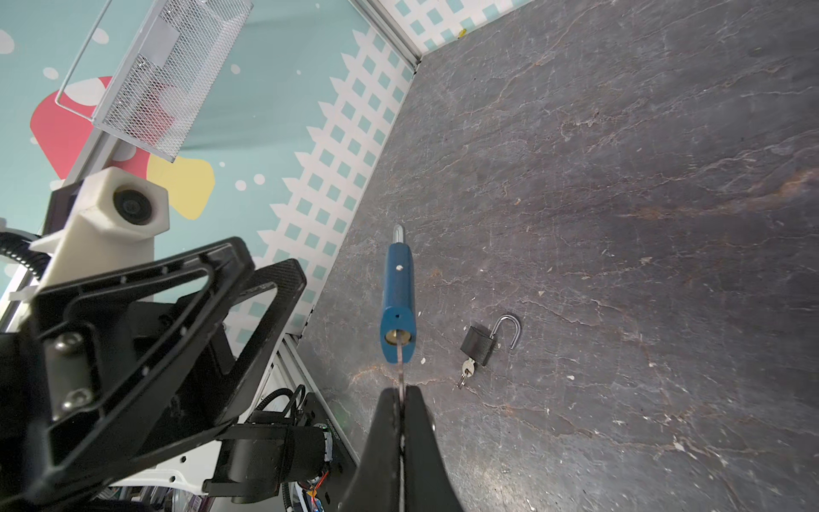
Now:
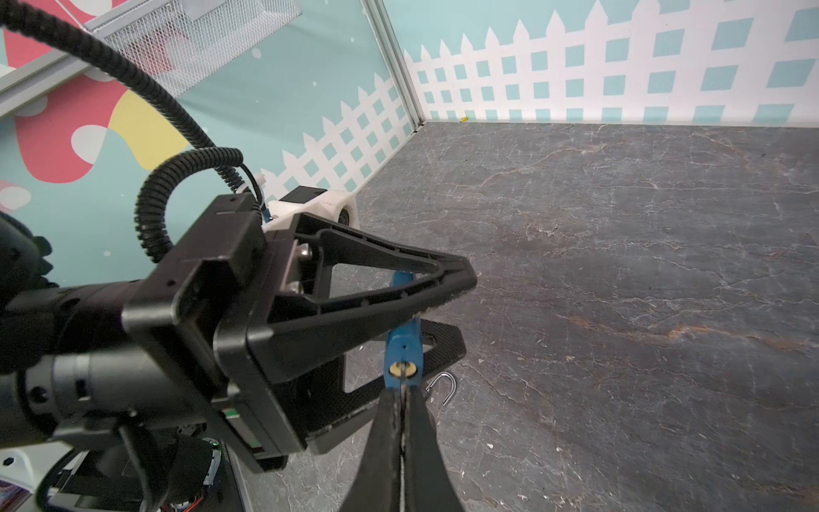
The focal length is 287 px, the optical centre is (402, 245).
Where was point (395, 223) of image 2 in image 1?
[419, 180]
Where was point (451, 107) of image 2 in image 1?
[443, 26]
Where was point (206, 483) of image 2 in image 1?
[327, 459]
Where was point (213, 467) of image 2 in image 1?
[328, 447]
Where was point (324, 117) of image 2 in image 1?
[320, 101]
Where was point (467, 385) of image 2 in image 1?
[532, 322]
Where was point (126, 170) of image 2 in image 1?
[178, 227]
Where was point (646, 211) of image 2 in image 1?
[718, 39]
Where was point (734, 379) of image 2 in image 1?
out of view
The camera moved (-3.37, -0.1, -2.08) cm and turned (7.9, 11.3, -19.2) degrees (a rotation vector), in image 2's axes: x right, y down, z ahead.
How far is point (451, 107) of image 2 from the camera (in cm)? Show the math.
Match in image 1: (443, 26)
Lens distortion: small, but non-square pixels can throw off triangulation
Estimated depth ≈ 73.9 cm
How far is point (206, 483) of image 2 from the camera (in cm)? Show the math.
Match in image 1: (327, 459)
Lens distortion: small, but non-square pixels can throw off triangulation
Estimated depth ≈ 35.1 cm
